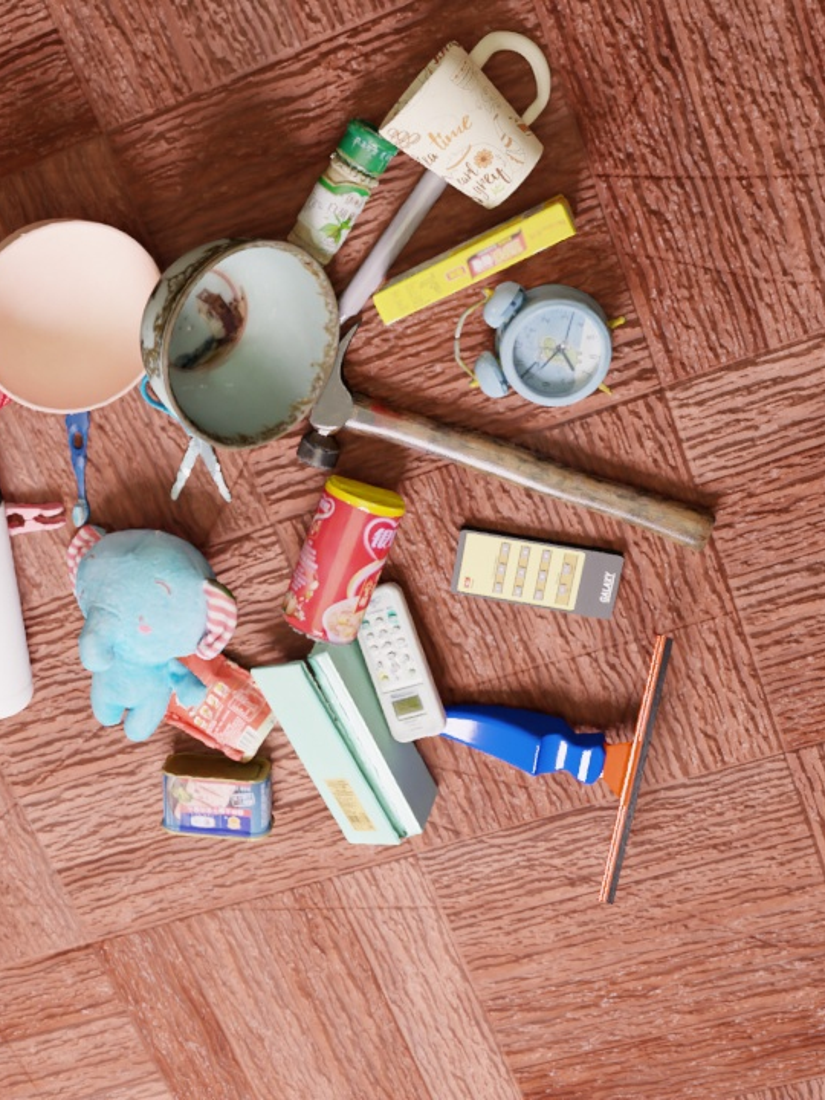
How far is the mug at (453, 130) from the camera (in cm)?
100.4
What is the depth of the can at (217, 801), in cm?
123.5
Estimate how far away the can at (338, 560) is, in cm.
112.5
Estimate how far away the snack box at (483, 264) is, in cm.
103.0
